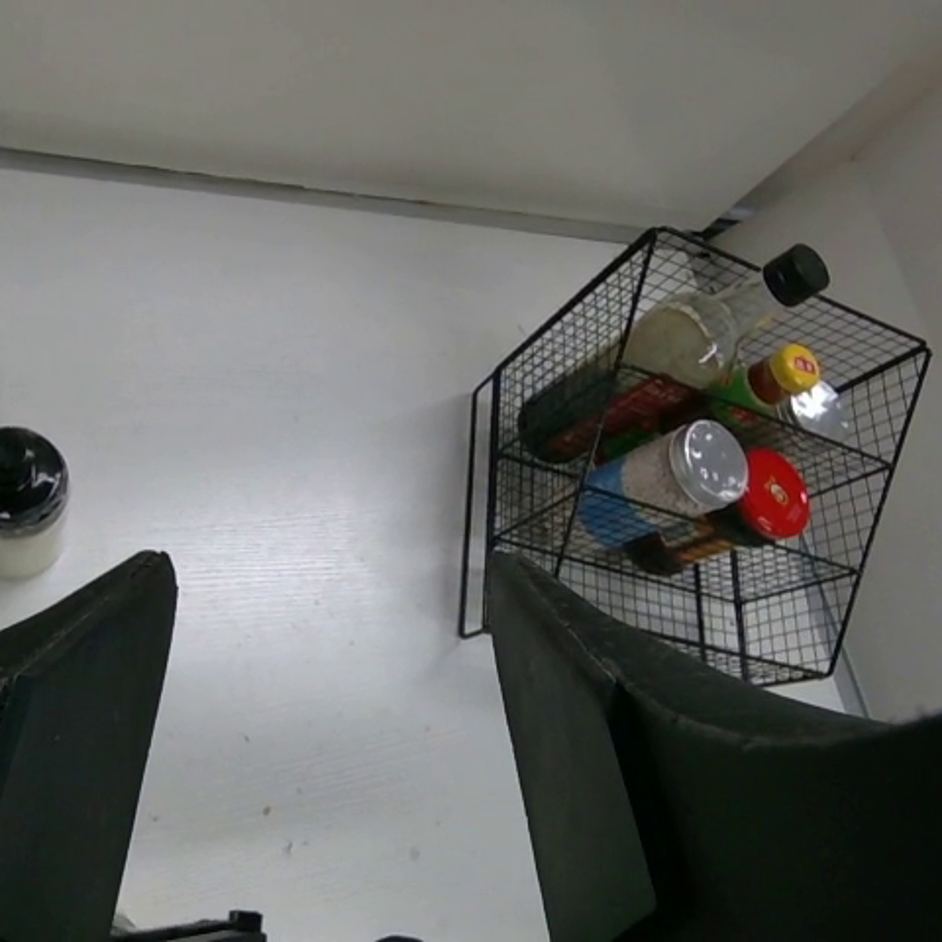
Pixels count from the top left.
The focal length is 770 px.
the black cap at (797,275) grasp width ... 33 millimeters
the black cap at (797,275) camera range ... 431 millimeters
